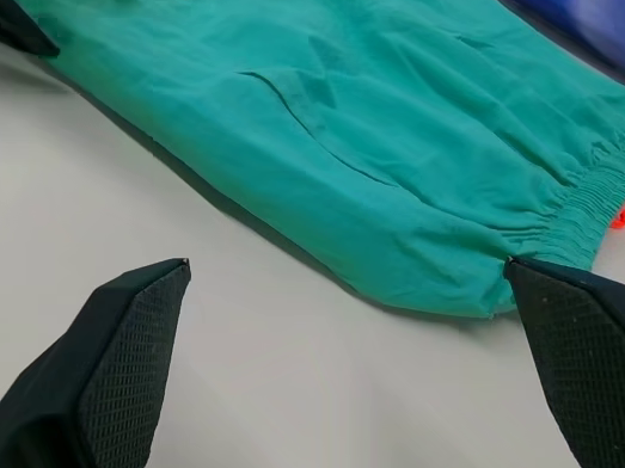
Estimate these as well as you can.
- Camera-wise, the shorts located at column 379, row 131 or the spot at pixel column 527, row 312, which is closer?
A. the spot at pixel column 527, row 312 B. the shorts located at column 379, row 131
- A
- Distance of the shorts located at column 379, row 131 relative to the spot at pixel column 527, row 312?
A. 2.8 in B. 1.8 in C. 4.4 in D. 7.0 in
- D
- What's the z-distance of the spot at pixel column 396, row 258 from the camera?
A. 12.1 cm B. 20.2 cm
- B
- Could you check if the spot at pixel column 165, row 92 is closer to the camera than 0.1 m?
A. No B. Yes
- A
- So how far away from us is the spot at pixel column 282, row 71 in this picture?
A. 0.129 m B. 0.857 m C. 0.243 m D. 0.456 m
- C
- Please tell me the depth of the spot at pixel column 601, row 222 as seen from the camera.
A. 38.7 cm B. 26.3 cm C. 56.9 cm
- B
